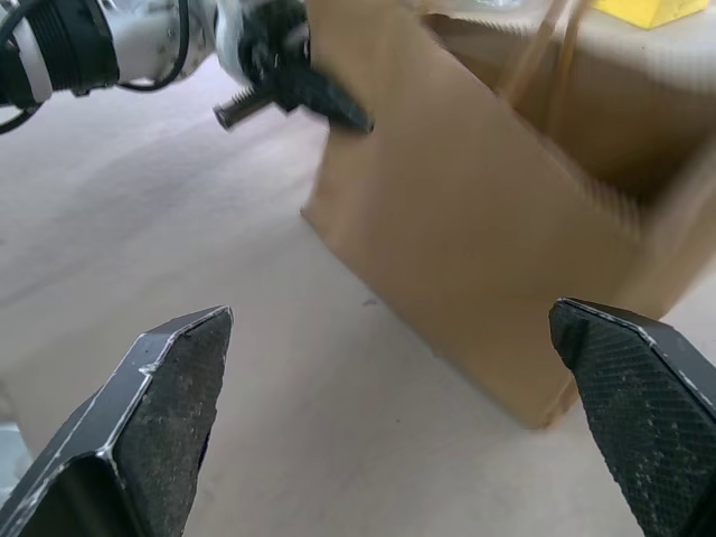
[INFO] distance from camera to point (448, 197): 20.0 cm
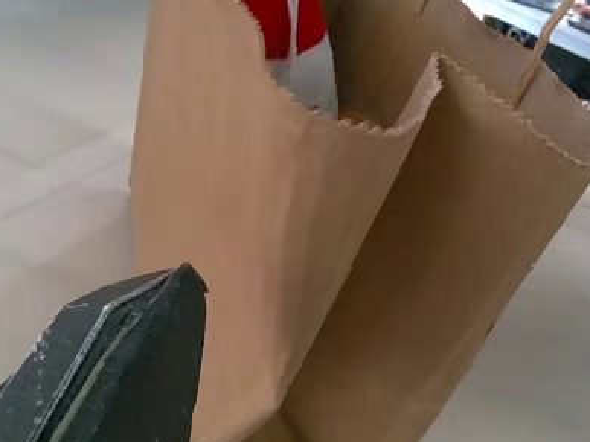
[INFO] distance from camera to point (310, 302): 11.3 cm
